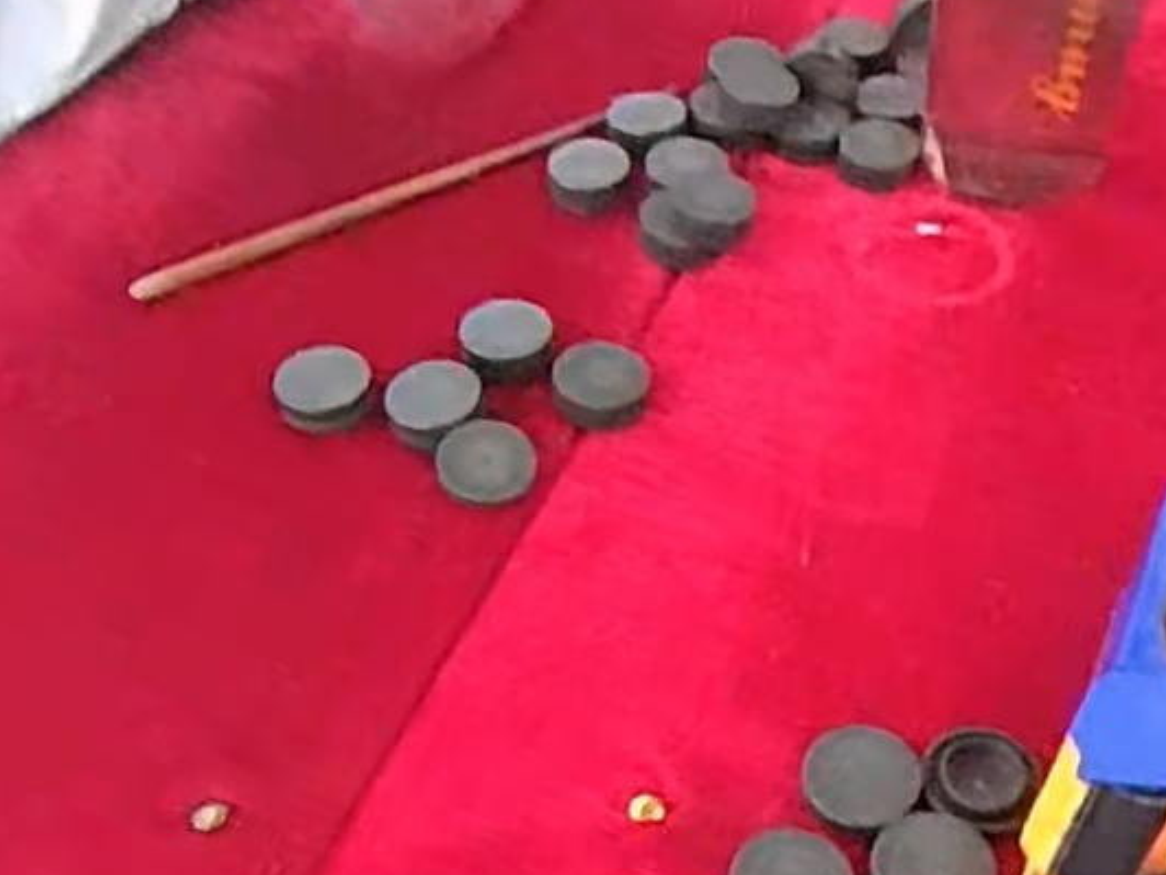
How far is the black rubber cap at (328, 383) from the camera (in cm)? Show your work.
Edges: (270, 388), (373, 388)
Physical span ≈ 3.6 cm
Span in pixels = 373 - 270 = 103 px
Focal length ≈ 1420 px
Depth = focal length * physical span / span in pixels = 1420 * 3.6 / 103 = 49.6 cm
